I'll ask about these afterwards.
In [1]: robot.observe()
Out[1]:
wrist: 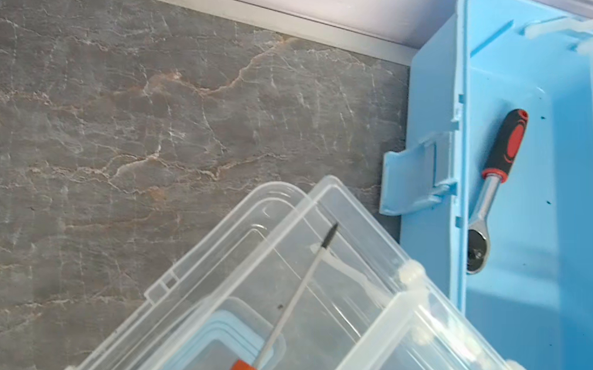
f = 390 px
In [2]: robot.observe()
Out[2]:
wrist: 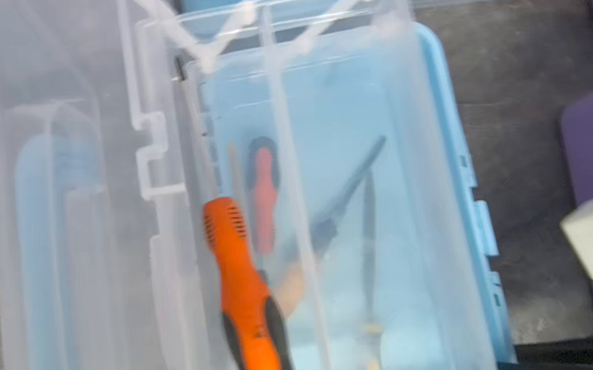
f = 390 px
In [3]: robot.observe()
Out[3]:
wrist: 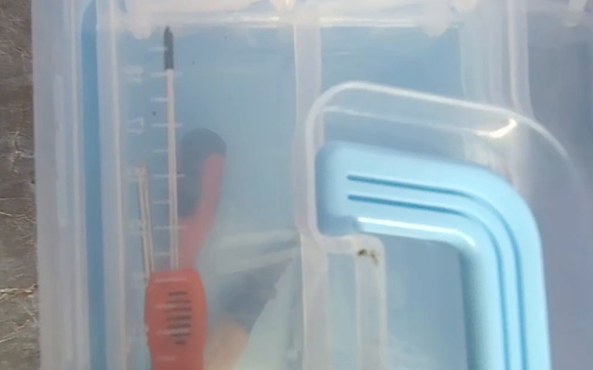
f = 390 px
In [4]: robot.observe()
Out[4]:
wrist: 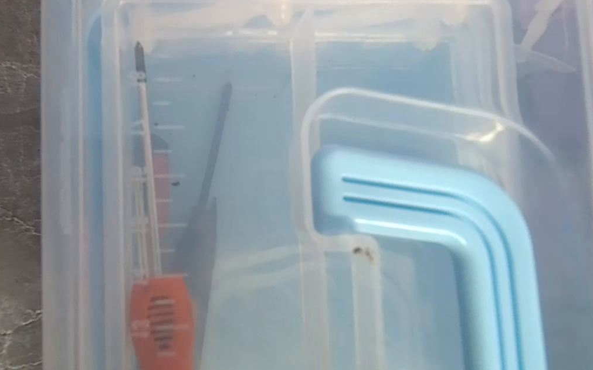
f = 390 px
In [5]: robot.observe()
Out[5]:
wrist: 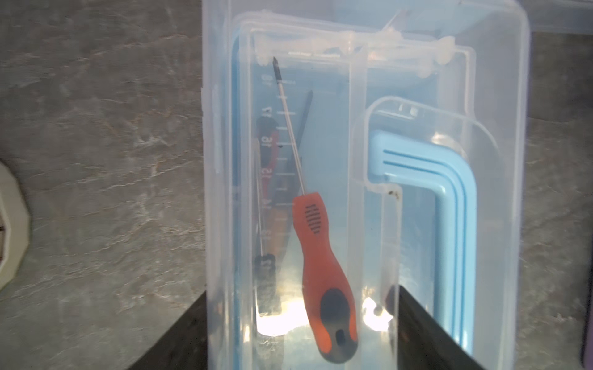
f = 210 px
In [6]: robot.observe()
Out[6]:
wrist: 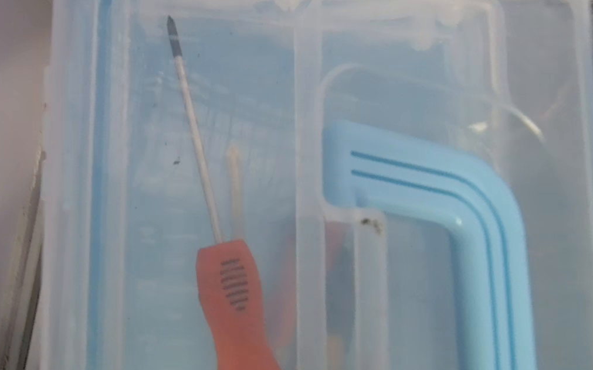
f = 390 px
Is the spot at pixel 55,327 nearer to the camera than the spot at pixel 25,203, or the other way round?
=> the spot at pixel 55,327
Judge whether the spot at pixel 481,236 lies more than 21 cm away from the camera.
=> no
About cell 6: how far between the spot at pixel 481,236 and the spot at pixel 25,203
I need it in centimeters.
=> 30.9 cm
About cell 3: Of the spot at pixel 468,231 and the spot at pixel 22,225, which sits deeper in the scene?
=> the spot at pixel 22,225
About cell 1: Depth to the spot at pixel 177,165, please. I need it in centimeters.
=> 28.8 cm
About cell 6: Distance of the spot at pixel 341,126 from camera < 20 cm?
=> yes
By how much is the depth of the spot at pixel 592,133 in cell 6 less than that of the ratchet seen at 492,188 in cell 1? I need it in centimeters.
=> 12.6 cm
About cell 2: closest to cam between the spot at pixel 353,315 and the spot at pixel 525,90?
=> the spot at pixel 353,315
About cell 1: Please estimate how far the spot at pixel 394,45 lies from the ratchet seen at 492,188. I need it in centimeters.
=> 14.0 cm
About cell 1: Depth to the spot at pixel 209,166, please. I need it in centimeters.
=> 29.6 cm
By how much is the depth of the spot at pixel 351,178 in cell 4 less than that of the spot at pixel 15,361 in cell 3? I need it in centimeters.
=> 5.8 cm
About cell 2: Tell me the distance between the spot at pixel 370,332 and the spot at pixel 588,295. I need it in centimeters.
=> 19.5 cm
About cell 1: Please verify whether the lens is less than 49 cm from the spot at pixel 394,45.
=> yes
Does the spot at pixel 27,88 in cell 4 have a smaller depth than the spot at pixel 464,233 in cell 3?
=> no
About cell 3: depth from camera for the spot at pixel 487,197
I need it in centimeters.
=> 10.7 cm
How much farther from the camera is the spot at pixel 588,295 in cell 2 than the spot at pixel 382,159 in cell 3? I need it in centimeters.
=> 26.3 cm
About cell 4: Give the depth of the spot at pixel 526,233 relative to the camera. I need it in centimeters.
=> 10.6 cm
